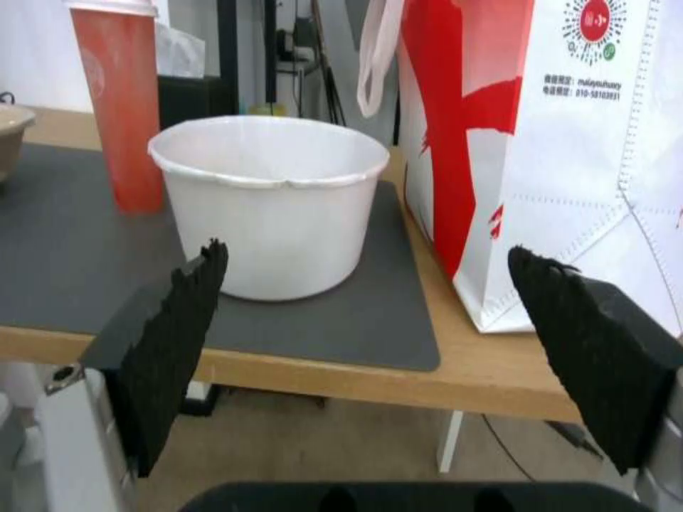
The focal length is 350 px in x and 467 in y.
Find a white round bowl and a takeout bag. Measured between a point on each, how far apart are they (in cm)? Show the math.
White round bowl: pixel (270, 207), depth ≈ 26.6 cm
Takeout bag: pixel (569, 156), depth ≈ 25.6 cm
Gap across the image ≈ 22.7 cm
Depth gap = 26.6 - 25.6 = 1.0 cm
Distance = √(gap across the image² + depth gap²) = √(22.7² + 1.0²) = 22.7 cm
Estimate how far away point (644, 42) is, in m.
0.234
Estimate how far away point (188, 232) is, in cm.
30.3
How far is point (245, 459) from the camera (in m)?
1.092
